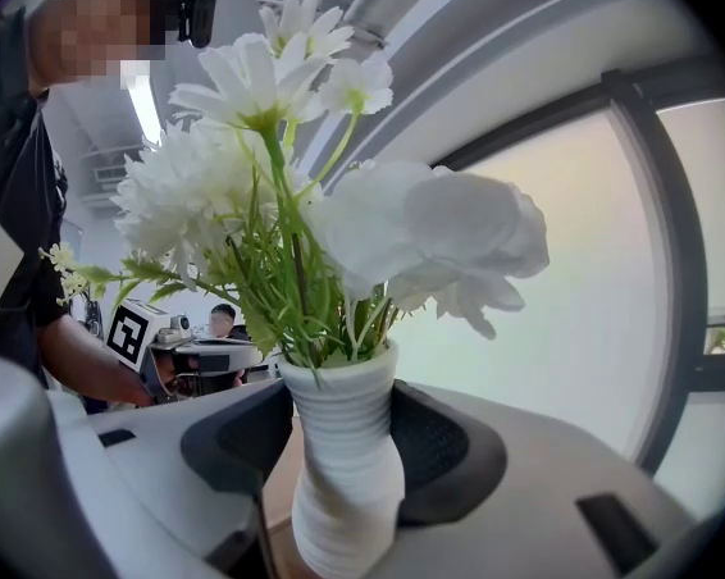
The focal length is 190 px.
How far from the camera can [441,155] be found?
748 mm

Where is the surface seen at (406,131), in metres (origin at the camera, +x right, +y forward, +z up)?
(0.176, 0.598, 0.587)

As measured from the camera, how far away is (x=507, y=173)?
61.1 centimetres

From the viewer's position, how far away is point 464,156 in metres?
0.693

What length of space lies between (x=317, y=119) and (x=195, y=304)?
2736mm

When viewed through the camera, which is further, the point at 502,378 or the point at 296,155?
the point at 296,155

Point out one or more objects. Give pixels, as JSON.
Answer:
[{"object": "ribbed white vase", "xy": [345, 468]}]

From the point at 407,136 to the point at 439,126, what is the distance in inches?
5.00

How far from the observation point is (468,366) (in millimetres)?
805

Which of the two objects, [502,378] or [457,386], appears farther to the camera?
[457,386]

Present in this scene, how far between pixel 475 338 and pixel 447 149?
0.831 m

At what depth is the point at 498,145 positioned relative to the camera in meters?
0.586

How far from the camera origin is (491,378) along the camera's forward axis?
2.337ft

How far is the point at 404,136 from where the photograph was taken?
0.626 metres

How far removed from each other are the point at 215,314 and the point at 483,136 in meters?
1.988

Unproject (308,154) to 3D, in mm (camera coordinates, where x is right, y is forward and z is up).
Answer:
(-300, 945, 778)

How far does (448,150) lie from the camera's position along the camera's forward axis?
2.334 feet
